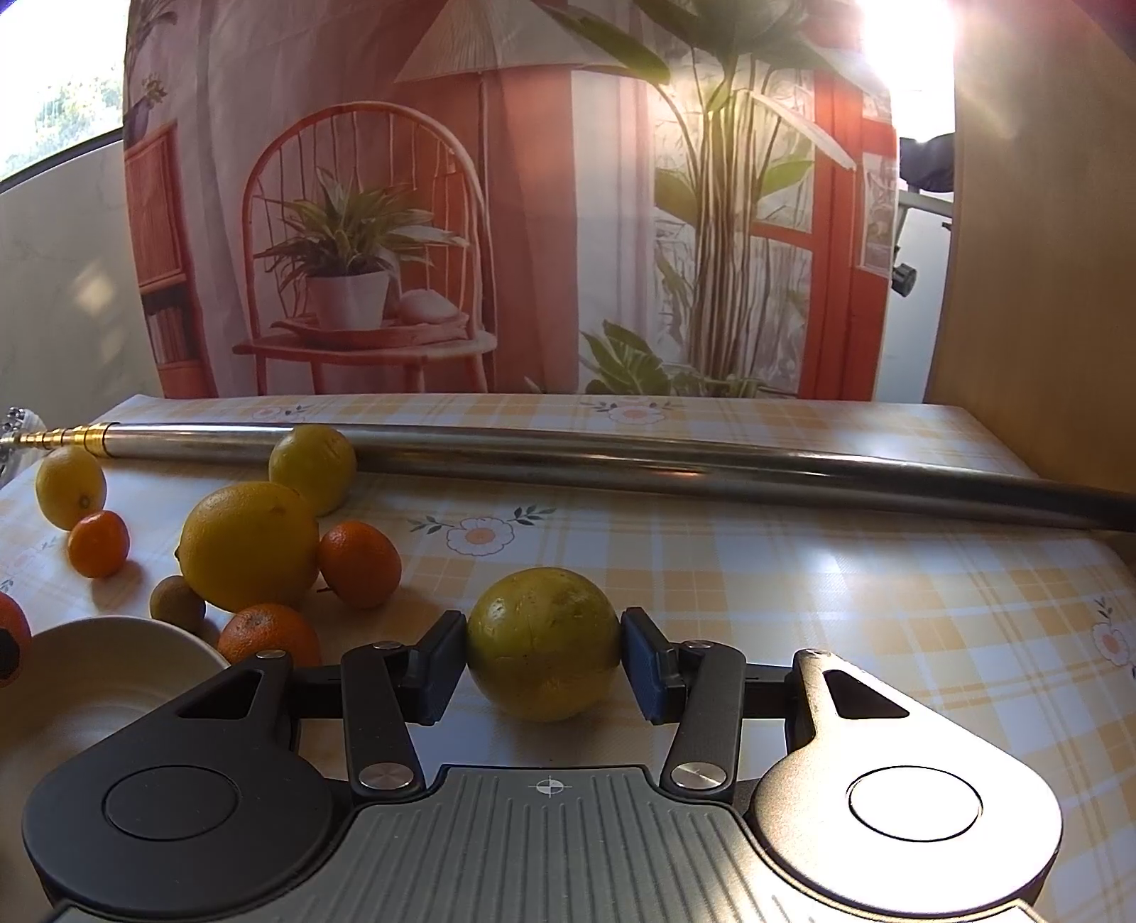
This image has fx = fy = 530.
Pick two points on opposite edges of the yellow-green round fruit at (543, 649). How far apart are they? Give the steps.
True size ~ 4.0 cm
Edge pixels: (543, 567), (543, 721)
Size in the image = 721 - 567 = 154 px
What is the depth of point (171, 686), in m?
0.147
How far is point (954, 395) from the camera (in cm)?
40.0
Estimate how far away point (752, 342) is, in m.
0.589
